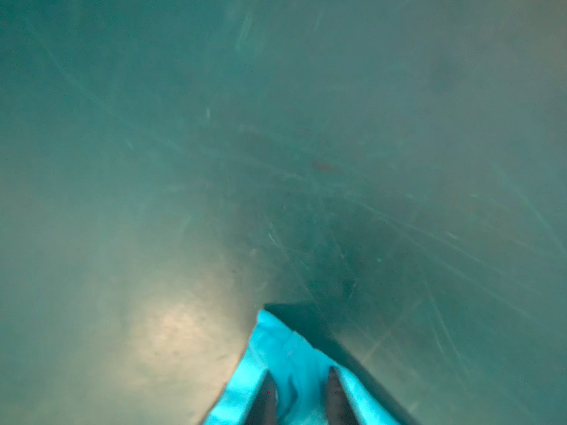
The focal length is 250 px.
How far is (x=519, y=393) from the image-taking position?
0.331ft

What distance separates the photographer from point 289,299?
107 millimetres

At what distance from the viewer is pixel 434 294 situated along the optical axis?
0.102 metres

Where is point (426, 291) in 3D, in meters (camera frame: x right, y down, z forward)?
(0.062, 0.032, 0.102)

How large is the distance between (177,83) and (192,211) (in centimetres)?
4.9

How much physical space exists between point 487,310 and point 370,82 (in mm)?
103

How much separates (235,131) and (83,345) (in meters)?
0.110

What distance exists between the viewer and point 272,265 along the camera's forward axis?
0.106m

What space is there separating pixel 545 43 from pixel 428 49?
47mm

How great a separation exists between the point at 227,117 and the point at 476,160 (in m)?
0.104

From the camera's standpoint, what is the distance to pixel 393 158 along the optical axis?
0.100 metres

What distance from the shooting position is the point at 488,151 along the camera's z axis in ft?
0.317

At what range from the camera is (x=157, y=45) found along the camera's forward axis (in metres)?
0.105

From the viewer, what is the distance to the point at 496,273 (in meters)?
0.099

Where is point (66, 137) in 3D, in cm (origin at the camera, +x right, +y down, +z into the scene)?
(-8.8, -2.9, 11.0)

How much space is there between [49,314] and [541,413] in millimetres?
222

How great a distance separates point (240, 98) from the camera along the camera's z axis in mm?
103

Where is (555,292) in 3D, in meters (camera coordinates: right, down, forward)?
(0.118, 0.032, 0.097)
